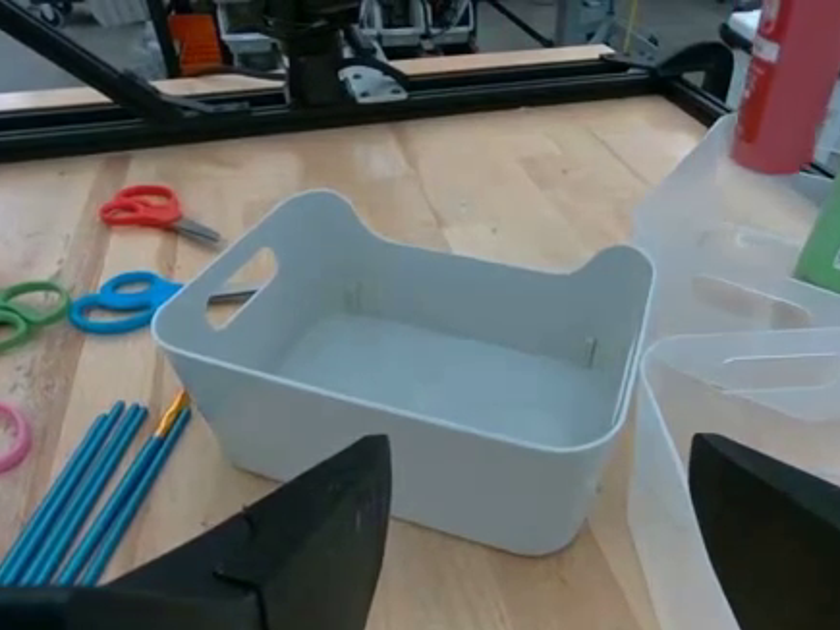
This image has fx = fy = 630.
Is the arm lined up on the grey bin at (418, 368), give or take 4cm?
no
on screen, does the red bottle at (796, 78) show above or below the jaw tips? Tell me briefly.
In the image, the red bottle at (796, 78) is above the jaw tips.
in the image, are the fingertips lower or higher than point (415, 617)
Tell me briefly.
In the image, the fingertips appear higher than point (415, 617).
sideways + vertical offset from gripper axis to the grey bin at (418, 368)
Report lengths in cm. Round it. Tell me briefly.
Go 4cm left and 8cm down.
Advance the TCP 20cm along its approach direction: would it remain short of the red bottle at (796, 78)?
yes
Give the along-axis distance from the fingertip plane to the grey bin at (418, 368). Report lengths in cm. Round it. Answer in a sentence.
Along the tool axis, the grey bin at (418, 368) sits beyond the tool tip by 23cm.
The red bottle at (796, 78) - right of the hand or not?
yes
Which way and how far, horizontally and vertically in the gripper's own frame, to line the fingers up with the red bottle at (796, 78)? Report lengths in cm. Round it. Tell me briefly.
The gripper should go 17cm right and 8cm up.
